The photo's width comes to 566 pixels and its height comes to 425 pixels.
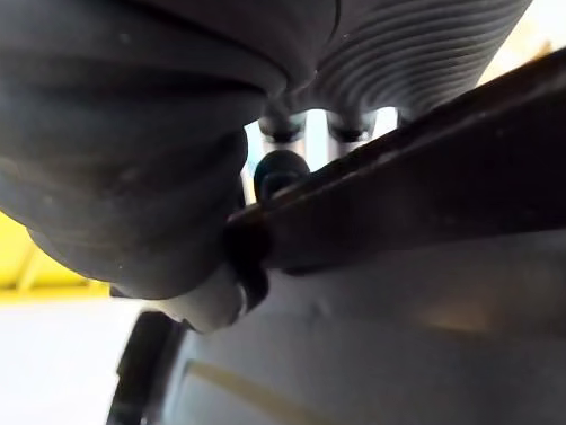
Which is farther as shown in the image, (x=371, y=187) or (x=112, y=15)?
(x=371, y=187)

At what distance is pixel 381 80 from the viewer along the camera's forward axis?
0.083 metres

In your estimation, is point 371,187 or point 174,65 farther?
point 371,187

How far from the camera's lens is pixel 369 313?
0.083 meters

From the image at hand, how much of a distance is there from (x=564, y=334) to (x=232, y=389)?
0.323ft

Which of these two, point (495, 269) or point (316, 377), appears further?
point (316, 377)

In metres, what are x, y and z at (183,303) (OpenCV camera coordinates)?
(-0.023, 0.021, 0.076)

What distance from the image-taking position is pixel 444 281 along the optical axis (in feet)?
0.230

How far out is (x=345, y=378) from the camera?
0.086m

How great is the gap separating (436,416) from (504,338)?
0.075 feet

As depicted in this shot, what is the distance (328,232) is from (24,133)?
0.188 ft

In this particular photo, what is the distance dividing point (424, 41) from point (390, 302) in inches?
2.21

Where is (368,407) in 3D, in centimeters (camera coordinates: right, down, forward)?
(2.1, 4.9, 8.0)

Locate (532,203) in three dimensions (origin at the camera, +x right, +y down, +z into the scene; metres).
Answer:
(0.042, -0.002, 0.056)

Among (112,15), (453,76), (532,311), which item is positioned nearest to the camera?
(112,15)

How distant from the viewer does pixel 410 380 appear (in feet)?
0.246

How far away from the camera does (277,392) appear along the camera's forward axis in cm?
10.0

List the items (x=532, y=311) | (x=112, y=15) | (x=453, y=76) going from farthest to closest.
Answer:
(x=453, y=76) > (x=532, y=311) > (x=112, y=15)

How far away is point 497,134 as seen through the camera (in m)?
0.055

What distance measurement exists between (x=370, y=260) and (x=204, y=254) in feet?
0.124

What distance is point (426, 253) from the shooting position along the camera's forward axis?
0.234 ft

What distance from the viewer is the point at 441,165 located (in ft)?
0.201

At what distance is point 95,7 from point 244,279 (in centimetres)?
6.4
